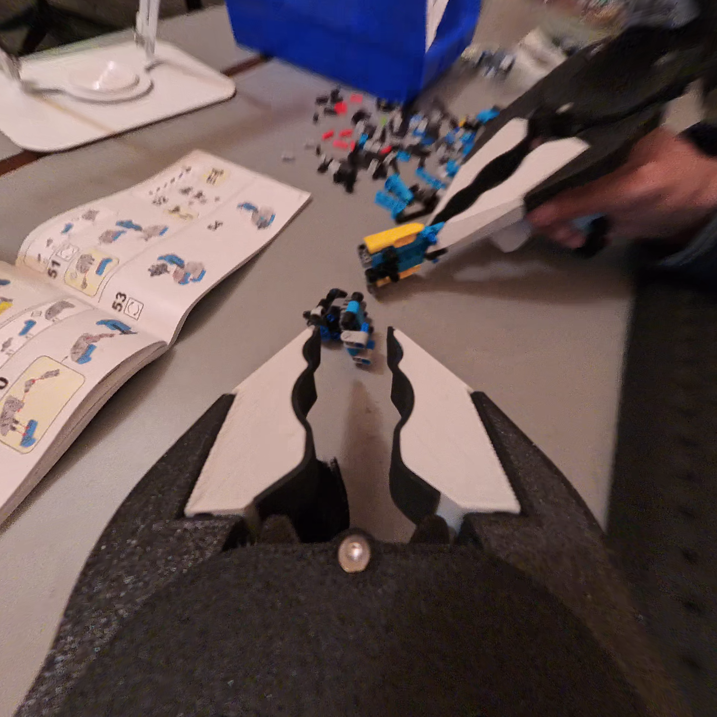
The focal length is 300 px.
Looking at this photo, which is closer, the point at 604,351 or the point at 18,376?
the point at 18,376

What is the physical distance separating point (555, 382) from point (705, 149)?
0.218m

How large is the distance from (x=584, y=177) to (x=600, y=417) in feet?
0.491

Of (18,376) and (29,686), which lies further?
(18,376)

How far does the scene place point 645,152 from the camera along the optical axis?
0.607 feet

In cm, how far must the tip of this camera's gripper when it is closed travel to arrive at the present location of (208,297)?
12.6

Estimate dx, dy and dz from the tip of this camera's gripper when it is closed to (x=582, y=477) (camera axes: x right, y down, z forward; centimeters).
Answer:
(13.5, 8.6, 2.9)

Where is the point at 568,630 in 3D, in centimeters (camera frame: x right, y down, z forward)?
(3.0, 3.9, 4.3)

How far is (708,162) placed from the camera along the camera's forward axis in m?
0.197

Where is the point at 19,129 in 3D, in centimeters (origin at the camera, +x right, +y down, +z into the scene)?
(-30.6, -20.7, 27.2)

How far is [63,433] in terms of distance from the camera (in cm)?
15.0

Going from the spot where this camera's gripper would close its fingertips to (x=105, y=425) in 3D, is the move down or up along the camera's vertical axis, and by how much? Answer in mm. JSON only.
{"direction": "down", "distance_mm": 51}

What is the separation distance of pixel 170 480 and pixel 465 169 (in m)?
0.246

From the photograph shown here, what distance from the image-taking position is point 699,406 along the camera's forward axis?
0.191m

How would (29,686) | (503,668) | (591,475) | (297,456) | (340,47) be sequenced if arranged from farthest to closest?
(340,47) > (591,475) > (29,686) > (297,456) > (503,668)

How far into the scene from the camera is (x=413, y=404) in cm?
8.9

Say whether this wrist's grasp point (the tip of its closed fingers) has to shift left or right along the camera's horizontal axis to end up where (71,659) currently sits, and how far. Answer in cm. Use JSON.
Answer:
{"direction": "left", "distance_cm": 4.1}

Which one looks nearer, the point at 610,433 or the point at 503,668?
the point at 503,668

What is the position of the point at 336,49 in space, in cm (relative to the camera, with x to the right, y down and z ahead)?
(-2.7, -37.8, 36.8)

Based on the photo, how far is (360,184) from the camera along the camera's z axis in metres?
0.298

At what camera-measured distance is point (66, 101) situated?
301 millimetres

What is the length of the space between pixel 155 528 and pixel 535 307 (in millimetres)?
272

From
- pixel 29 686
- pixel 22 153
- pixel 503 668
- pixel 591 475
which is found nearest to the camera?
pixel 503 668

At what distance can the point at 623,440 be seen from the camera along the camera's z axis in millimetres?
190

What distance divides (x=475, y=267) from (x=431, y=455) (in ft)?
0.748

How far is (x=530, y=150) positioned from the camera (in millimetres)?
202

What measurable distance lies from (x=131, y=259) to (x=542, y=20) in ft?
3.297
